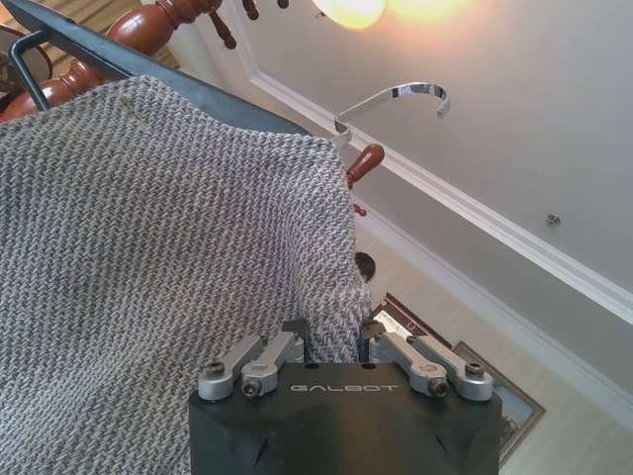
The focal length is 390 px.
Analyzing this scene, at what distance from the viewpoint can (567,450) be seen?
9.629 feet

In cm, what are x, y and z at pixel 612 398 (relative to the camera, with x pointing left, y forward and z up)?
(-236.5, 302.8, -124.0)

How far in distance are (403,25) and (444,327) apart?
2527mm

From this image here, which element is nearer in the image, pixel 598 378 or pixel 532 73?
pixel 532 73

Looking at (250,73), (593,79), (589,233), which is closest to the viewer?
(593,79)

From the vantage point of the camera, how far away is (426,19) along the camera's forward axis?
2.064 metres

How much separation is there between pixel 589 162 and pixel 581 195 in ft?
0.826

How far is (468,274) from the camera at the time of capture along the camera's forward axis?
3.614m

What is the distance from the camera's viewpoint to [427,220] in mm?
3442

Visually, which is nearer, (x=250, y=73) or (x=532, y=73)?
(x=532, y=73)

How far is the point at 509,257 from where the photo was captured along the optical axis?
2.865 metres

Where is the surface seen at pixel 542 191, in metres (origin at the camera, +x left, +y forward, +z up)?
(-1.389, 2.322, 0.297)

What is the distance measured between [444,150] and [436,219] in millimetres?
711

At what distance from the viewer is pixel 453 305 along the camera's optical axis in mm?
3628

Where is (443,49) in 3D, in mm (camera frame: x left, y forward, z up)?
(-725, 2124, 1053)

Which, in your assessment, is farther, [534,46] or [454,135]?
[454,135]

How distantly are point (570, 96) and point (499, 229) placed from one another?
1211 mm

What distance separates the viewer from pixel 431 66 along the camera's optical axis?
2.278m

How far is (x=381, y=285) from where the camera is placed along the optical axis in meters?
3.854

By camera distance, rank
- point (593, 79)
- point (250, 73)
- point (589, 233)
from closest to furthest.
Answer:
point (593, 79) → point (589, 233) → point (250, 73)

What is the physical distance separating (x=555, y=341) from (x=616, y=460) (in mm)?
885

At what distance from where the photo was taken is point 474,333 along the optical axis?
346.9cm

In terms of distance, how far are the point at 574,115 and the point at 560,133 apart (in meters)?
0.141
